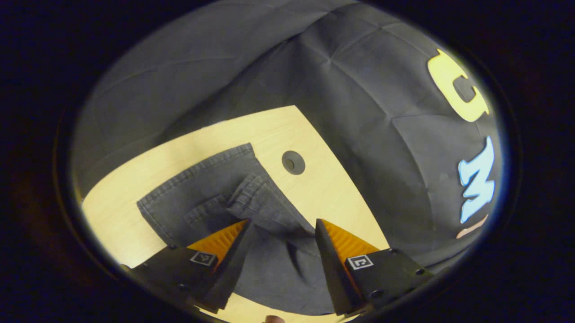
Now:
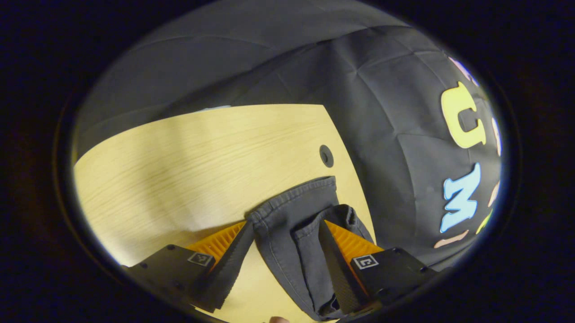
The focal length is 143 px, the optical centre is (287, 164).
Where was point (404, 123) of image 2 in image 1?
[396, 104]
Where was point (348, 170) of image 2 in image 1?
[334, 170]
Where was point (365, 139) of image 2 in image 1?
[356, 131]
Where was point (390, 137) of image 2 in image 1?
[384, 123]
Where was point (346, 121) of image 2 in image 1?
[332, 115]
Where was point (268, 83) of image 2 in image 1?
[252, 92]
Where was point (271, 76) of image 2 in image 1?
[253, 84]
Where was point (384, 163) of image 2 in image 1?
[383, 155]
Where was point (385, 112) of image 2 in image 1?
[371, 97]
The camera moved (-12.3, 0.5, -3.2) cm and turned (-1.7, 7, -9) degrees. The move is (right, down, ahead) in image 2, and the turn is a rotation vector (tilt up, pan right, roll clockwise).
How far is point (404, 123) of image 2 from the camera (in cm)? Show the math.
In image 1: (396, 104)
Lens distortion: too large to triangulate
Depth ≈ 45.1 cm
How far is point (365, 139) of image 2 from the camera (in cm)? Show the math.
In image 1: (356, 131)
Lens distortion: too large to triangulate
Depth ≈ 59.0 cm
